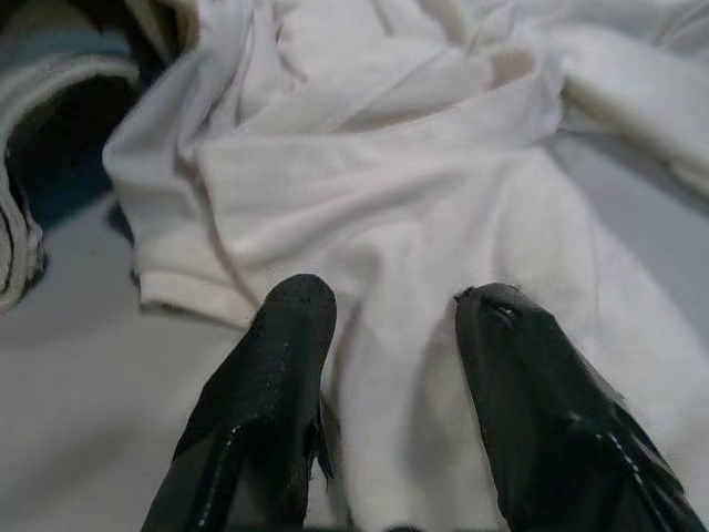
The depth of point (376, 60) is 14.1 cm.
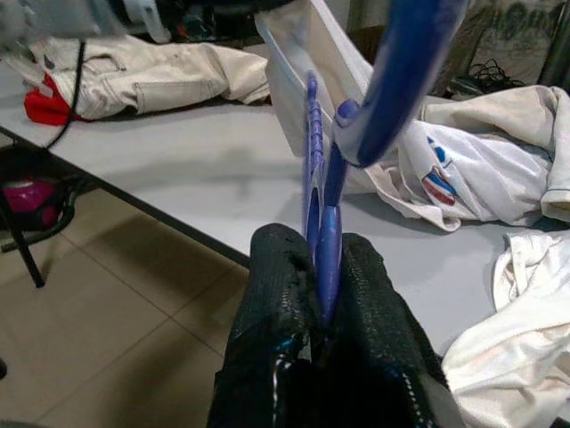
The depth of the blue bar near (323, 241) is 7.4 cm.
